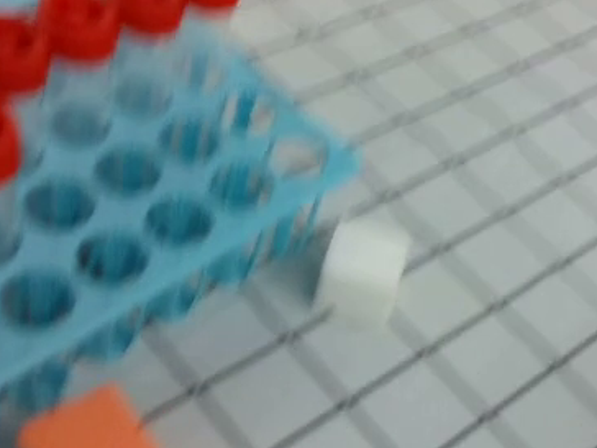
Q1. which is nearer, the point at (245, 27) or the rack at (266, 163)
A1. The rack at (266, 163) is nearer.

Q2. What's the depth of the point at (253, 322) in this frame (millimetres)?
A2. Maybe 432 mm.

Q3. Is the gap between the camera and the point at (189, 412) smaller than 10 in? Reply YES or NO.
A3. NO

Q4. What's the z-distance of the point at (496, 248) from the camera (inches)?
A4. 19.3 in from the camera.

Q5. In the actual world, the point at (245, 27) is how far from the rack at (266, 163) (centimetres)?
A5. Approximately 19.0 cm.

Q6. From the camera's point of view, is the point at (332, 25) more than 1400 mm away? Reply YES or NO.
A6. NO

